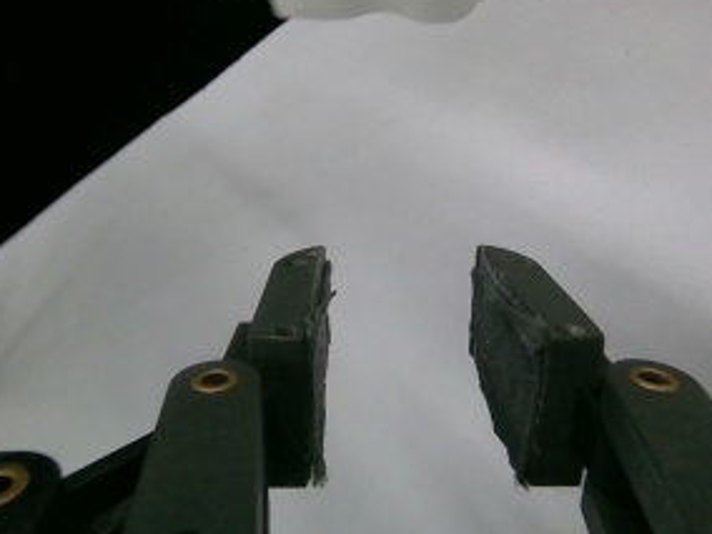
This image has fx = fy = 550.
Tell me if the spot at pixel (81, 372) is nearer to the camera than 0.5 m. Yes
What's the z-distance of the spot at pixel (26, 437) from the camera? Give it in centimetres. 24.6 cm
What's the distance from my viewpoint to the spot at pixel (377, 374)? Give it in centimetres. 19.2 cm
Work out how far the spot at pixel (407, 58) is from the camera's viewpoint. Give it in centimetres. 30.9 cm
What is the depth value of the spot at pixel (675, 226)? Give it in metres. 0.179 m
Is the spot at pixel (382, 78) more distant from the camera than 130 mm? Yes
